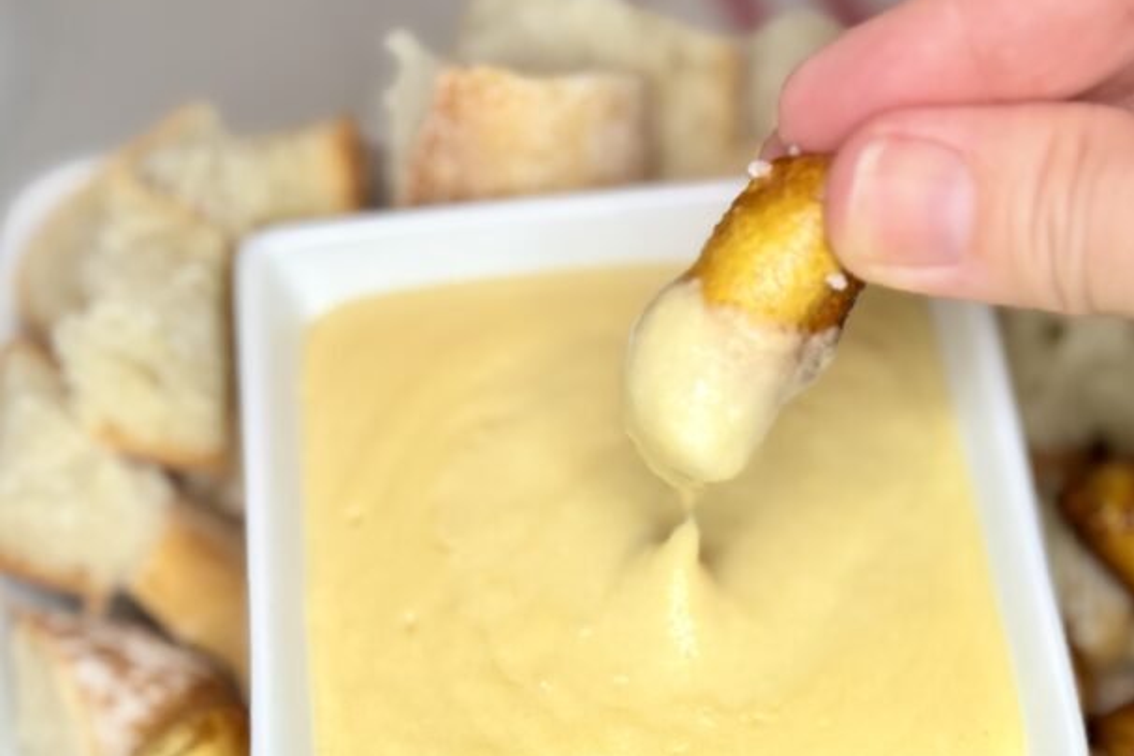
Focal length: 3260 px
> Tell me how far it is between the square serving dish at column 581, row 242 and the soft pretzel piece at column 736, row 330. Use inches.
2.6 inches
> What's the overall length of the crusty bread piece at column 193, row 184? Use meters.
0.050 meters
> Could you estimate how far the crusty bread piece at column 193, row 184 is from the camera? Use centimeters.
45.6 centimeters
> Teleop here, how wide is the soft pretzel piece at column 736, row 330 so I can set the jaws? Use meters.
0.021 meters
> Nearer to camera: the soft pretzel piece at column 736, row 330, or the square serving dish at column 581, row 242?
the soft pretzel piece
